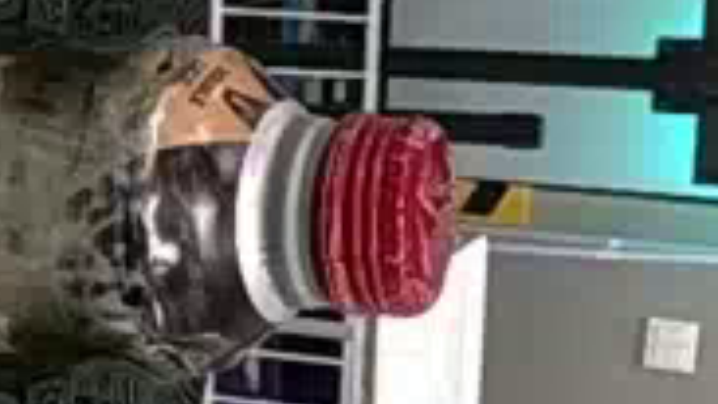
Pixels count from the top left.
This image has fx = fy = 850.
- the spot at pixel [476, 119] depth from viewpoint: 5.3 ft
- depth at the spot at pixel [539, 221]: 6.8 ft
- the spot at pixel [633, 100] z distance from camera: 6.5 ft
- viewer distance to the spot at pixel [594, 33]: 6.6 ft
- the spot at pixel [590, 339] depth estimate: 6.7 ft
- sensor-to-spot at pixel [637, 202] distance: 6.5 ft
